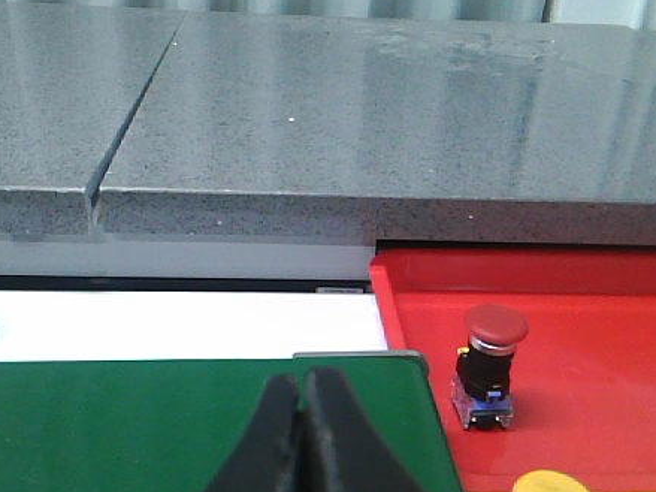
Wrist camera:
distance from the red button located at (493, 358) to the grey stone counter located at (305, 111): 0.360 meters
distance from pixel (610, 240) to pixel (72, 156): 0.439 meters
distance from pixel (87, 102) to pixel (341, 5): 0.523 meters
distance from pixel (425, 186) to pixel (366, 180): 0.046 meters
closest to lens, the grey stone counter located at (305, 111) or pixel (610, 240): Pixel (610, 240)
